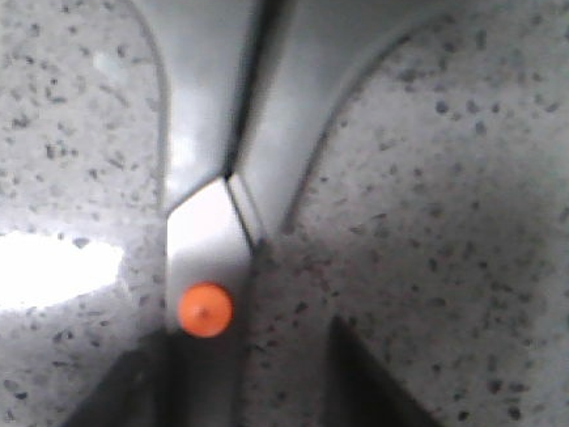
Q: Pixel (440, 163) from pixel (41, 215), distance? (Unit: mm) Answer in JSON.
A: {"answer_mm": 76}
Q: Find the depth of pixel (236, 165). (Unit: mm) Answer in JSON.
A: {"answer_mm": 116}
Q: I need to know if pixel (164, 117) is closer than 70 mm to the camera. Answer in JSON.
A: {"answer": false}
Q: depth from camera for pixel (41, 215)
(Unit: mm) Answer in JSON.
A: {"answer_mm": 119}
